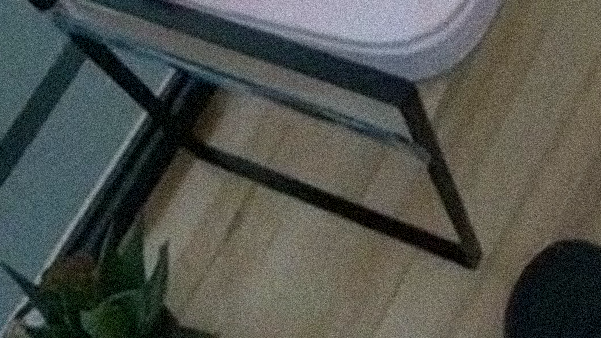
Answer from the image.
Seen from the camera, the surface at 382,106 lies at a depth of twenty-seven centimetres.
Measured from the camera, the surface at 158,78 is forty-nine centimetres away.
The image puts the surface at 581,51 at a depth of forty-four centimetres.
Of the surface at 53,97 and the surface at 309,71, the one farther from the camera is the surface at 53,97.
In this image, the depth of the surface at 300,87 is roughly twenty-nine centimetres.
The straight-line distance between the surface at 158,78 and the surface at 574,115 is twenty-five centimetres.
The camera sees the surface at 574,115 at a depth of forty-three centimetres.
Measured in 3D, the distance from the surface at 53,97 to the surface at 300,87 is one hundred fifty-eight centimetres.
